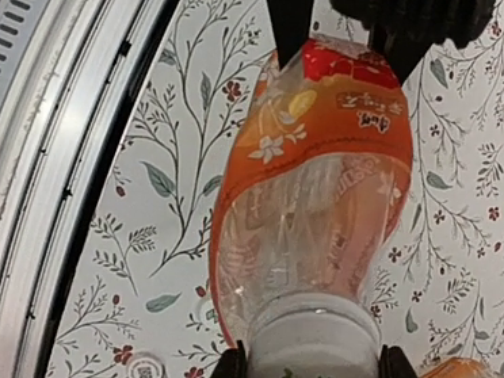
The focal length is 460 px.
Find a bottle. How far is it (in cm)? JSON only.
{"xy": [312, 195], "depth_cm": 12.5}
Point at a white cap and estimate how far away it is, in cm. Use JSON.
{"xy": [315, 340], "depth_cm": 8.4}
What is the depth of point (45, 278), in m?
0.307
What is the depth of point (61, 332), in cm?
30.8
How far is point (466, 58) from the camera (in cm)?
47.0
